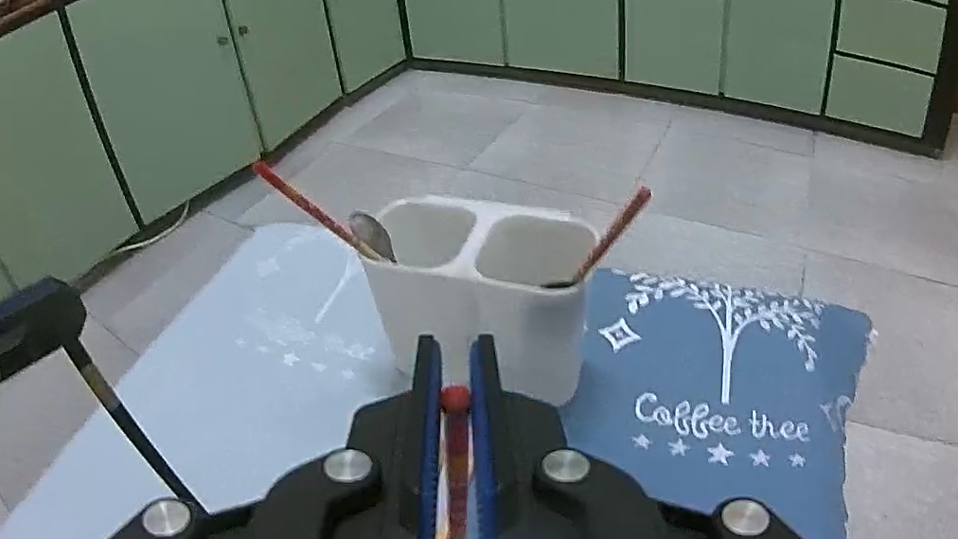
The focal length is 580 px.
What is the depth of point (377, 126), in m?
2.014
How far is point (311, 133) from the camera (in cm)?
204.3
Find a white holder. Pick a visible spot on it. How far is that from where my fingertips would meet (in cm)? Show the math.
Where the fingertips would meet: at (458, 371), depth: about 12.9 cm
White holder: at (470, 274), depth: about 34.6 cm
Ahead = object depth - fingertip depth = 34.6 - 12.9 = 21.7 cm
Right of the fingertips: about 0.9 cm
Down from the fingertips: about 0.1 cm
Distance = sqrt(ahead^2 + right^2 + down^2) = sqrt(21.7^2 + 0.9^2 + 0.1^2) = 21.7 cm
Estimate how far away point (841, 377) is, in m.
0.388
